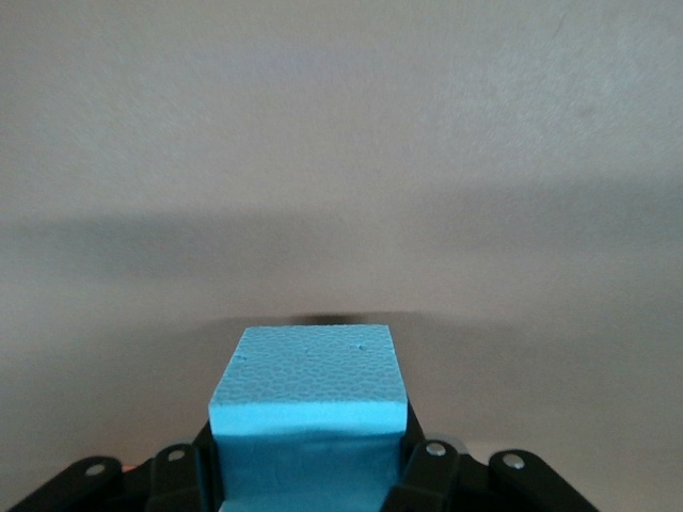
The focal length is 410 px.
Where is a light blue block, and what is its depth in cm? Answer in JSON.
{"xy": [310, 404], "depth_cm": 11.7}
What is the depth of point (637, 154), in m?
0.181
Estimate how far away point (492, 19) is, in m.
0.172
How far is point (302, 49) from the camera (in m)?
0.177
